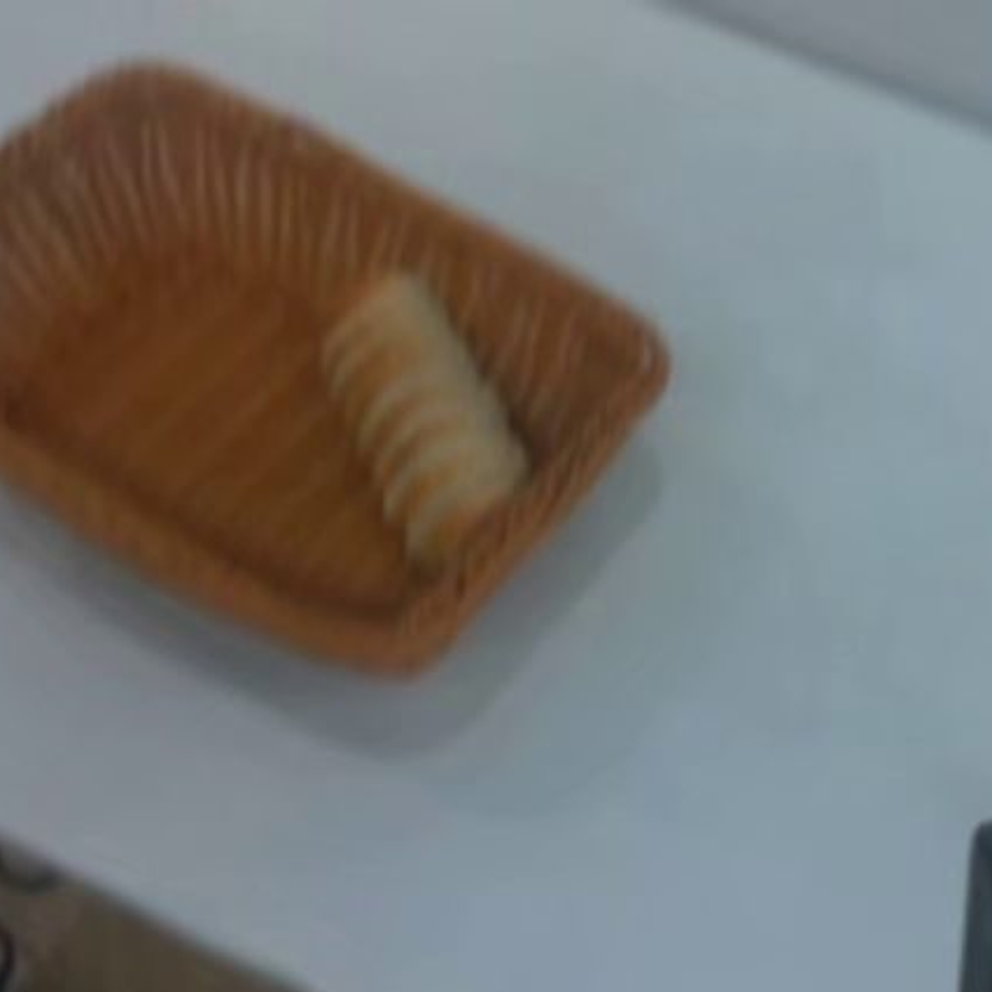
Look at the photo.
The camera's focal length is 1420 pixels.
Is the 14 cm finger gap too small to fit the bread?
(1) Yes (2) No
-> 2
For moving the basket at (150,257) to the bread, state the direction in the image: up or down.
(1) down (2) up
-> 1
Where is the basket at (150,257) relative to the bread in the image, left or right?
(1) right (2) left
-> 2
